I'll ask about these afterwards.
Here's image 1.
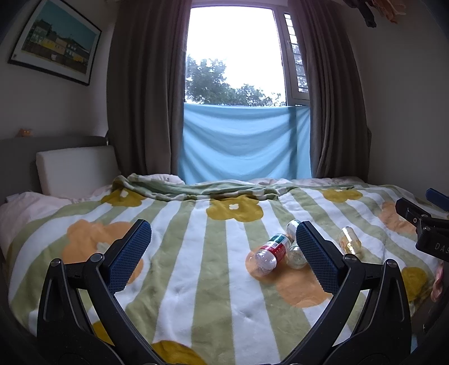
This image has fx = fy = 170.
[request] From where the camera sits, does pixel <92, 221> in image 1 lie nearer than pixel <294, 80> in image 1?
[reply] Yep.
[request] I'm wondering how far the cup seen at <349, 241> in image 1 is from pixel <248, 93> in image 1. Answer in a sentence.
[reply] It comes to 1.280m.
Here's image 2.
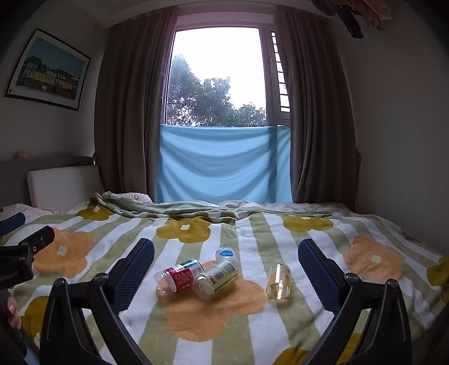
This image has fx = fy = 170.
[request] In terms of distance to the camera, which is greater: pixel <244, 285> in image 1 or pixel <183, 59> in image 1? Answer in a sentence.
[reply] I'd go with pixel <183, 59> in image 1.
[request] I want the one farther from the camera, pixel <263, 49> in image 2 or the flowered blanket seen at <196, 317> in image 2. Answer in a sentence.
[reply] The farther one is pixel <263, 49> in image 2.
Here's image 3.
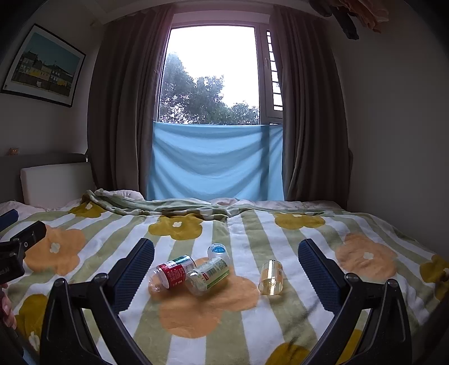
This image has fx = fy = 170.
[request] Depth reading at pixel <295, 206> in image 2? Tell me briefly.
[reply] Roughly 1.114m from the viewpoint.
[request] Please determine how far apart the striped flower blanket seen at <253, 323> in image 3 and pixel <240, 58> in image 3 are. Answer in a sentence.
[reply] My estimate is 1.785m.
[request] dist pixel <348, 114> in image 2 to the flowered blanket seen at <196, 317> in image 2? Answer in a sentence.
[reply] It comes to 1.615m.
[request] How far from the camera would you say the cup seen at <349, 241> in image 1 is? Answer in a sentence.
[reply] The cup seen at <349, 241> in image 1 sits about 0.374m away.
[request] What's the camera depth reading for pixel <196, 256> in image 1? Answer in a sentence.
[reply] It's about 0.428m away.
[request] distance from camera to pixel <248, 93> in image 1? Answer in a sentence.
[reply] Its depth is about 1.312m.
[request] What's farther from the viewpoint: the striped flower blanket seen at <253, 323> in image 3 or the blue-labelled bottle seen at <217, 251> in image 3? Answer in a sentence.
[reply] I'd go with the blue-labelled bottle.
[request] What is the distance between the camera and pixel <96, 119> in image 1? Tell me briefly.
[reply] About 1.010m from the camera.
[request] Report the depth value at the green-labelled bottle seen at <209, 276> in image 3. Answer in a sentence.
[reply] It's roughly 0.396m from the lens.
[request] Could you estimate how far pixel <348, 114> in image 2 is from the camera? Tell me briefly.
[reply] 1.064m or so.
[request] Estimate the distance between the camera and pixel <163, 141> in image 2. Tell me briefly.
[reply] Somewhere near 1.248m.
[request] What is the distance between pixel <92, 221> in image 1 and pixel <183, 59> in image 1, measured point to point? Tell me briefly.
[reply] Just about 1.185m.
